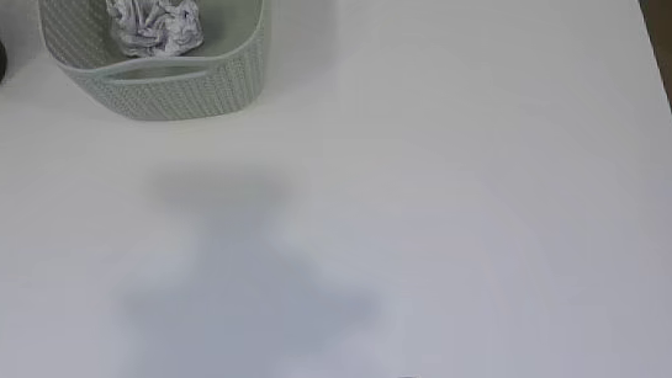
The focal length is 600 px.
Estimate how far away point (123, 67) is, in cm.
38.0
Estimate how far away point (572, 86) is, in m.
0.472
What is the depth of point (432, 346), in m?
0.424
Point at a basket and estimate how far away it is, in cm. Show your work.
Location: (215, 80)
Edges: (56, 60), (264, 60)
Apparent size = 264 - 56 = 208 px
True size: about 13.8 cm
Depth = focal length * true size / apparent size = 600 * 13.8 / 208 = 39.8 cm
